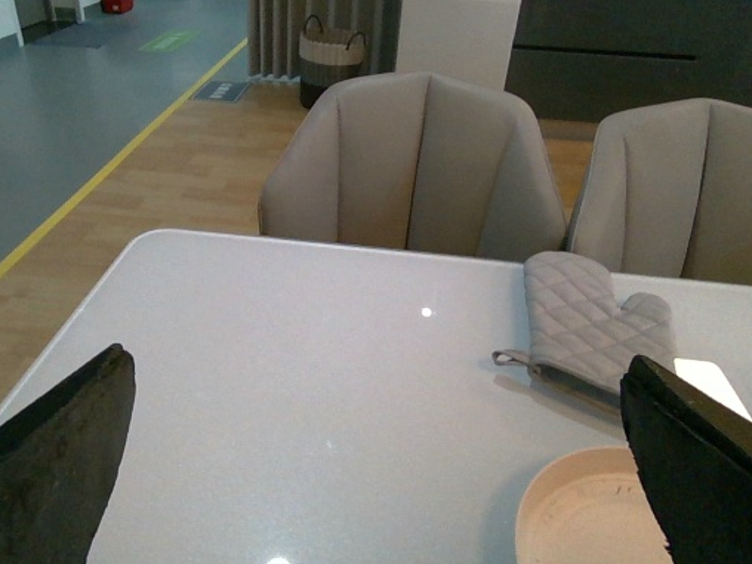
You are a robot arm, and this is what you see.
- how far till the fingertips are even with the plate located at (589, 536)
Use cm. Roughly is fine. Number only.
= 19
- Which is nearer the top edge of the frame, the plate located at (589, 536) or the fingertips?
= the fingertips
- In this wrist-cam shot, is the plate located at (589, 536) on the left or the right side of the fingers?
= right
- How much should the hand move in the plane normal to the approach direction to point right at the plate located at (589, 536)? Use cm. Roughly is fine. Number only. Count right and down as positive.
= 19, 33
